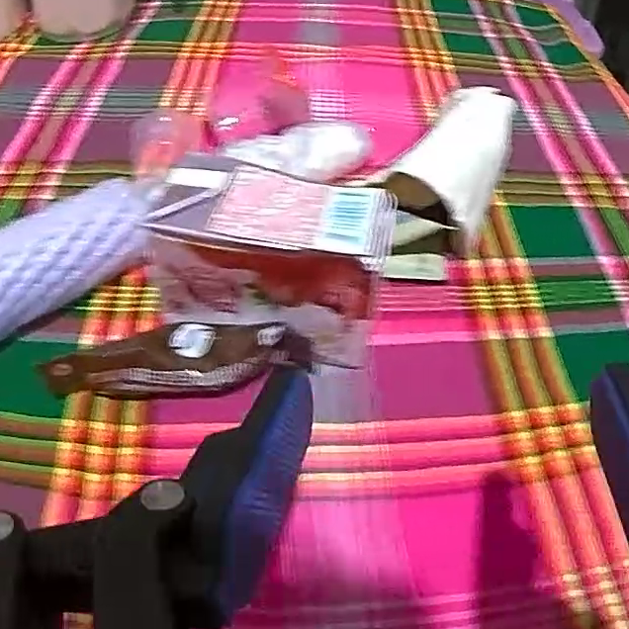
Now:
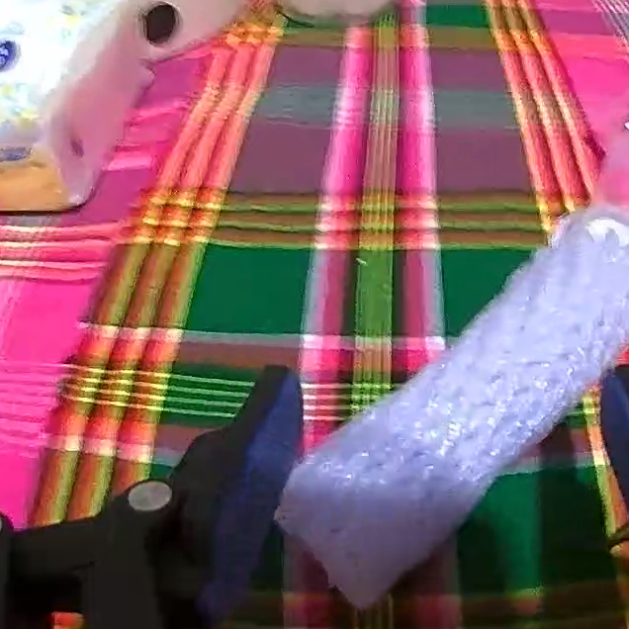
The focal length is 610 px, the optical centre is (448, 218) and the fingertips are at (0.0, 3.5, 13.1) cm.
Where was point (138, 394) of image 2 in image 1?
out of view
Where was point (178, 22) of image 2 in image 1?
out of view
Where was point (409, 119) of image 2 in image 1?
[80, 110]
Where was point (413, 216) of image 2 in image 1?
[46, 177]
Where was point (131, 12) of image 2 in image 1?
out of view
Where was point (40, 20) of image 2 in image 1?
out of view
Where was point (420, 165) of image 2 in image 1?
[68, 143]
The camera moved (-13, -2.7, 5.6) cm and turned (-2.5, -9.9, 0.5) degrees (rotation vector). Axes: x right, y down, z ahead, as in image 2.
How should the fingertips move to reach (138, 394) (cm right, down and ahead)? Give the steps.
Match in image 1: out of view, so can't triangulate
Depth by eye: about 14.5 cm
Right of the camera: about -8.4 cm
Down from the camera: about 4.8 cm
Offset = (right, down, depth) - fingertips = (-8.4, 4.8, 14.5) - (0.0, 3.5, 13.1) = (-8.4, 1.3, 1.4) cm
Between the fingers? no
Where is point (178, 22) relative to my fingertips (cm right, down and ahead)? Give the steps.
Match in image 1: out of view, so can't triangulate
Depth by eye: about 27.4 cm
Right of the camera: about -13.6 cm
Down from the camera: about -9.8 cm
Offset = (right, down, depth) - fingertips = (-13.6, -9.8, 27.4) - (0.0, 3.5, 13.1) = (-13.6, -13.3, 14.3) cm
Between the fingers? no
